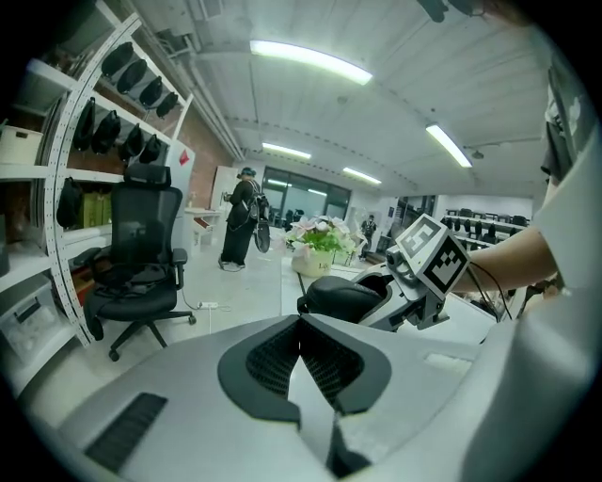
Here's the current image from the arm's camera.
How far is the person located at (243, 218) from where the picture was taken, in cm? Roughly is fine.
186
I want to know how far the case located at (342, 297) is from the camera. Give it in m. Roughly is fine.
0.17
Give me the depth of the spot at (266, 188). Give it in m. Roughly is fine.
4.51
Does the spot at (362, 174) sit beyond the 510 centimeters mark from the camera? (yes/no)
No
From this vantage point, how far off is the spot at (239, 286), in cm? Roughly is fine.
160
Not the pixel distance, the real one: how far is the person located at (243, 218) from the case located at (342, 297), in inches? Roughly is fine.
76
